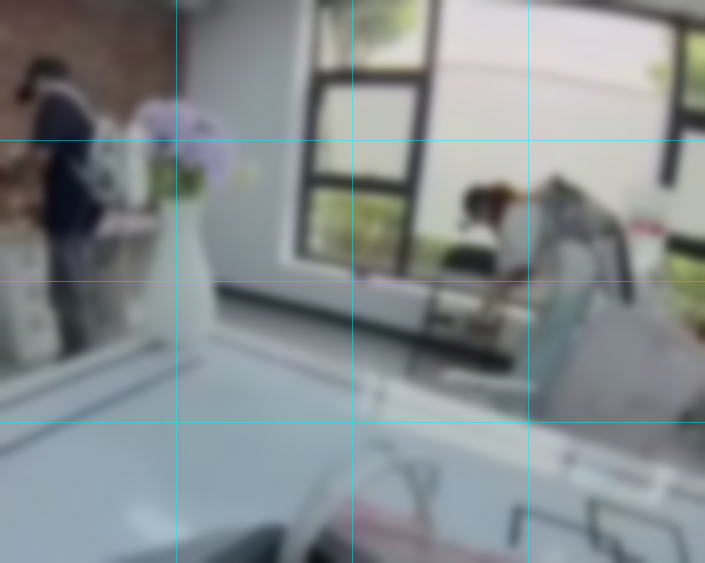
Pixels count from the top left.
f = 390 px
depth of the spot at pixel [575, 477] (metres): 0.35
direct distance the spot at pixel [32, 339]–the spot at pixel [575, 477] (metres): 2.50
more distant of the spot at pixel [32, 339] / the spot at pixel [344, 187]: spot at pixel [344, 187]
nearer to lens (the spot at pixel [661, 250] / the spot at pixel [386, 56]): spot at pixel [661, 250]
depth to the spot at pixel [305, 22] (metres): 2.82
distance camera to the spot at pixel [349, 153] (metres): 3.13
